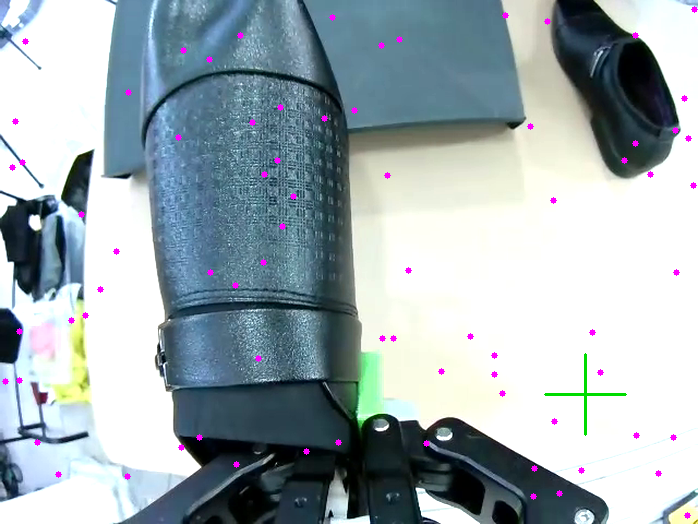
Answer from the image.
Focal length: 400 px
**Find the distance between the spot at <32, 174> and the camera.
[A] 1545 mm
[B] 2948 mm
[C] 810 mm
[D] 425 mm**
C

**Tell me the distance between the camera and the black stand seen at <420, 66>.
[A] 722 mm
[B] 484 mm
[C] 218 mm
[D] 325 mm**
D

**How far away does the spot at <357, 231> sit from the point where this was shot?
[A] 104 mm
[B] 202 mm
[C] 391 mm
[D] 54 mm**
C

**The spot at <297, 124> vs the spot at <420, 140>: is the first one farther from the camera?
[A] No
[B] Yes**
A

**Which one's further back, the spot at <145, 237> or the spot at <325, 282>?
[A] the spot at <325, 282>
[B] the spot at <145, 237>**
B

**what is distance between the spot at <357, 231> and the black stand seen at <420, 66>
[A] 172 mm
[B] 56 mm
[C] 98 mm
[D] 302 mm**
A

